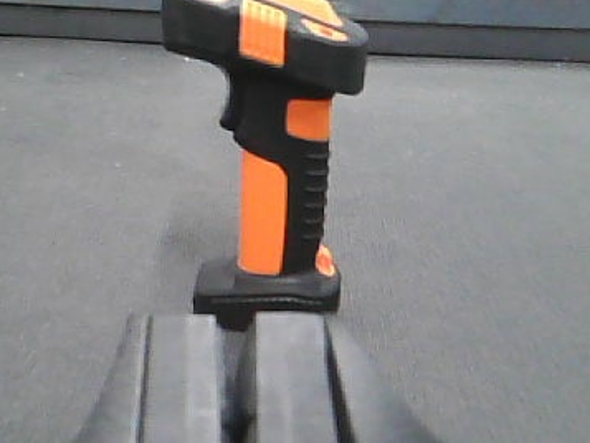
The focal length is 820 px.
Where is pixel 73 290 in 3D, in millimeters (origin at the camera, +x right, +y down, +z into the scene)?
(-125, 39, 459)

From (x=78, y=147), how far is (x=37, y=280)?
223 mm

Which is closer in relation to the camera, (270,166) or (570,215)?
(270,166)

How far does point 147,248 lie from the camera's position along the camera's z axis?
1.675 feet

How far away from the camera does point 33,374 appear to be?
0.387 m

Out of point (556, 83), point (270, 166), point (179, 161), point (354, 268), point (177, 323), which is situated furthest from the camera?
point (556, 83)

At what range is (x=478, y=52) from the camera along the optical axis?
1022 mm

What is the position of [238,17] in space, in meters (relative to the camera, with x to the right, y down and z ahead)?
(-0.025, -0.091, 0.358)

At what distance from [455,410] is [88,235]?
10.13 inches

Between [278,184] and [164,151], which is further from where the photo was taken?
[164,151]

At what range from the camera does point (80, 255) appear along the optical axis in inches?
19.52

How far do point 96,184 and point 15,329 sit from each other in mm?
196

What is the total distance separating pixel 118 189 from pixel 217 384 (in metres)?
0.513

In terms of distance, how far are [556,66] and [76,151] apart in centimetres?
60.8

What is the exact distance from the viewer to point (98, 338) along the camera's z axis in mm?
418

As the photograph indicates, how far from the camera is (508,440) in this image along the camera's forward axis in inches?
14.59

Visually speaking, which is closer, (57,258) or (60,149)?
(57,258)

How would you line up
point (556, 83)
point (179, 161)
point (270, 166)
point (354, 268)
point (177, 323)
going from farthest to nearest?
point (556, 83)
point (179, 161)
point (354, 268)
point (270, 166)
point (177, 323)

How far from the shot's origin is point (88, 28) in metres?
1.021

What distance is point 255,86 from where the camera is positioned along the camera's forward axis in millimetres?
387

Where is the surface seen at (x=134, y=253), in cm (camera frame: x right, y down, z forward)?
(-9.9, 2.0, 50.3)

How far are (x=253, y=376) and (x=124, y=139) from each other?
61.2 centimetres

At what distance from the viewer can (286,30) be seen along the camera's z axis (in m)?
0.364
